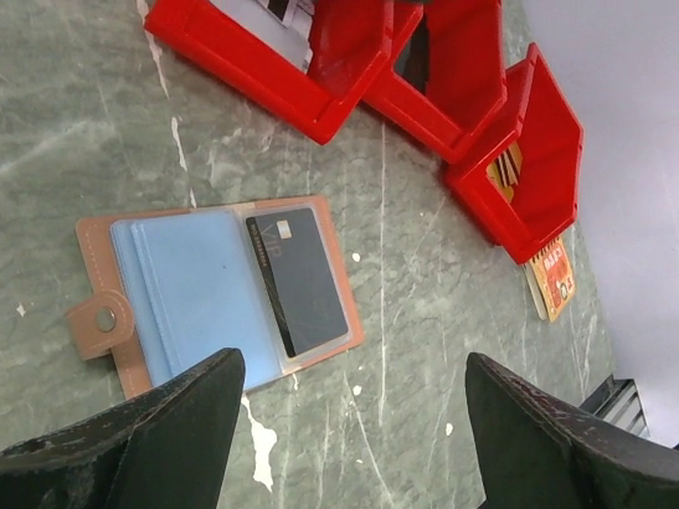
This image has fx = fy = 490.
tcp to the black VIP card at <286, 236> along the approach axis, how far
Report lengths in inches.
5.5 inches
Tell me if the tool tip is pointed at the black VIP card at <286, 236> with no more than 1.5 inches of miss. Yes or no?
No
